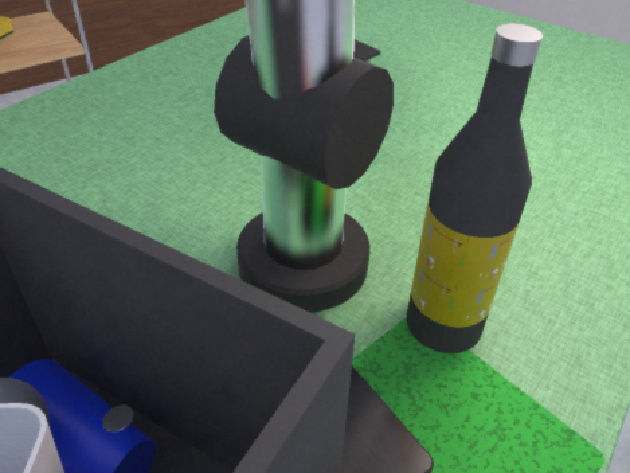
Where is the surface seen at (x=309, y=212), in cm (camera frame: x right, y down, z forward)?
(-0.5, -2.2, 52.6)

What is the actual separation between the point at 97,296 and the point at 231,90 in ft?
0.638

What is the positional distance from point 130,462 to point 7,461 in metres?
0.108

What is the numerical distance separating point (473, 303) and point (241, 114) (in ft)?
0.843

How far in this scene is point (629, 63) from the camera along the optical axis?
1.026m

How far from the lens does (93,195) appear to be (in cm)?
71.1

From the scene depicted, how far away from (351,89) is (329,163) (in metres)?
0.060

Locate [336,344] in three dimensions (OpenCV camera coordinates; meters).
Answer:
(0.011, 0.053, 0.282)

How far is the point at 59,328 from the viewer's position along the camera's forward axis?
47.3cm

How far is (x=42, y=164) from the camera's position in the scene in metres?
0.756

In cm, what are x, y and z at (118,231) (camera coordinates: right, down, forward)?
(-11.5, -0.3, 33.8)

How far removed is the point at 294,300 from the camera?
56.3 centimetres

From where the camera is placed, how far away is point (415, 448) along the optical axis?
18.47 inches

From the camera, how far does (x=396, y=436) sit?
47.6cm

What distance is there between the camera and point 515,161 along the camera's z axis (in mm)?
413

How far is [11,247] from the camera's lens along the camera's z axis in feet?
1.397
